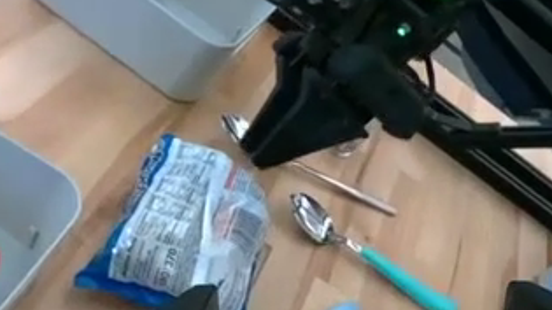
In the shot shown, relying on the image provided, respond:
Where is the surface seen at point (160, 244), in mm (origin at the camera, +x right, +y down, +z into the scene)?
(-75, 59, 374)

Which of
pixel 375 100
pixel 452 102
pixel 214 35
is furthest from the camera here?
pixel 452 102

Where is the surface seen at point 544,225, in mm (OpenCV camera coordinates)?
(347, 90, 707)

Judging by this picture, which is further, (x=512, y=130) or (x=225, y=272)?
(x=512, y=130)

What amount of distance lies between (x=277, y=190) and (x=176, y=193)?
0.14 meters

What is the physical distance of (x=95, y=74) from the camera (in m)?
0.50

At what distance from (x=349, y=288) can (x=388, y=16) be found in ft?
0.77

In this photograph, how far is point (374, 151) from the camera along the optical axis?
2.058 feet

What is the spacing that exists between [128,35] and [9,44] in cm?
9.3

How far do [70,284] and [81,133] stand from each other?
0.13 metres

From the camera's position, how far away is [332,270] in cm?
49.2

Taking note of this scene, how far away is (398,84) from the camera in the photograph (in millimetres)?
335

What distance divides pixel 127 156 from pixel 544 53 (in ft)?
5.36

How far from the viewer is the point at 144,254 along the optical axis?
0.37m

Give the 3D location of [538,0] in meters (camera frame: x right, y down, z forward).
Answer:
(0.479, -0.279, 1.026)

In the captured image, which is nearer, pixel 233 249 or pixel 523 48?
pixel 233 249

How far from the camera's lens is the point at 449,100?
0.75 meters

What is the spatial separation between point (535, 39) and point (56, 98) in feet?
3.00

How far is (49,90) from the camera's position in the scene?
18.52 inches

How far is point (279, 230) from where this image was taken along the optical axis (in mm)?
492

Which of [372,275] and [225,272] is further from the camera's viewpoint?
[372,275]

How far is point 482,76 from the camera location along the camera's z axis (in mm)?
1834

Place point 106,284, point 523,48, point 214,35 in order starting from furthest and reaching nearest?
point 523,48 > point 214,35 > point 106,284
